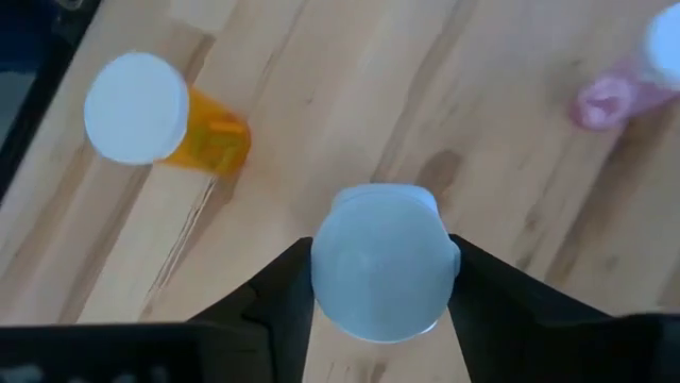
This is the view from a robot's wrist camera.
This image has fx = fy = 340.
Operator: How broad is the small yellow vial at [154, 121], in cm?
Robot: Approximately 3.7 centimeters.
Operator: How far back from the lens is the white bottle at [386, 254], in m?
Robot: Maybe 0.087 meters.
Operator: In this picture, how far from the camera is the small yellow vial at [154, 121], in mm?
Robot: 135 millimeters from the camera.
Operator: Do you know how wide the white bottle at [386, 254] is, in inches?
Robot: It measures about 1.5 inches.
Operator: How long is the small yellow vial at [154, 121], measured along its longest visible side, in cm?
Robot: close to 7.3 centimeters
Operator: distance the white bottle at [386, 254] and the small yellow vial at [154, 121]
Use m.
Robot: I get 0.108 meters.
